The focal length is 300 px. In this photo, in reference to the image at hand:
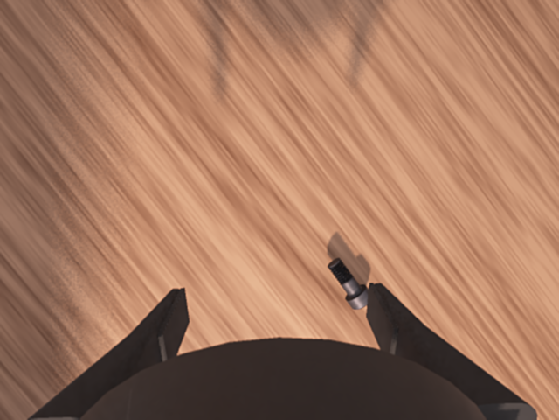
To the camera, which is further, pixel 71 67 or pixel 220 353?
pixel 71 67

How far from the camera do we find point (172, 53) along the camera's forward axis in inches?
7.43

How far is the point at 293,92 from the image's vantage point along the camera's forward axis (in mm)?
194

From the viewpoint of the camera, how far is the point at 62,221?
18.2cm

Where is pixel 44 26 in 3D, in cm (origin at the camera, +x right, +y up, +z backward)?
(-14.2, 11.0, -18.3)

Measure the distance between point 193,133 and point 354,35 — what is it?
0.12m

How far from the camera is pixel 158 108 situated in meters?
0.19

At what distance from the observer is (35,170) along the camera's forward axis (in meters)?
0.18

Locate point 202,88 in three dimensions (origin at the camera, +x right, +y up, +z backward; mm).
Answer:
(-48, 76, -190)

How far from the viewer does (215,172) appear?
190 millimetres

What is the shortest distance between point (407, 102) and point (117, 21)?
0.19 metres

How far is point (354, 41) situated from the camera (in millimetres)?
198

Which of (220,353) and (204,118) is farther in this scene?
(204,118)

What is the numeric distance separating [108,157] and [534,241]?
28.4 centimetres

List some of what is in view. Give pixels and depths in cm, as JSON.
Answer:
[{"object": "bolt", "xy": [349, 284], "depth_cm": 18.2}]

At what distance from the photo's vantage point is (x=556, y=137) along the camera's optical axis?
0.686 ft

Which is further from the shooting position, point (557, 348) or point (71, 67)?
point (557, 348)

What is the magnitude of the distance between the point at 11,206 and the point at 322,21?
223 mm
